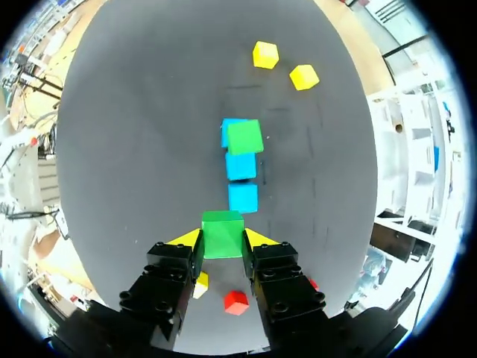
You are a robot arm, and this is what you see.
Reading the picture downward from its upper edge, which comes last, the green cube located at (244, 134) or the carried blue cube located at (242, 193)? the carried blue cube
If objects were handed over in order from the top of the image to the bottom, which of the red cube located at (235, 302) or the green cube located at (244, 134) would be handed over first? the green cube
If the gripper ignored the item closer to the image's top edge, which of the red cube located at (235, 302) or the yellow cube located at (303, 76) would it pick? the red cube
If the image is covered over from the bottom upward, is the carried blue cube located at (242, 193) hidden before the yellow cube located at (303, 76)? yes
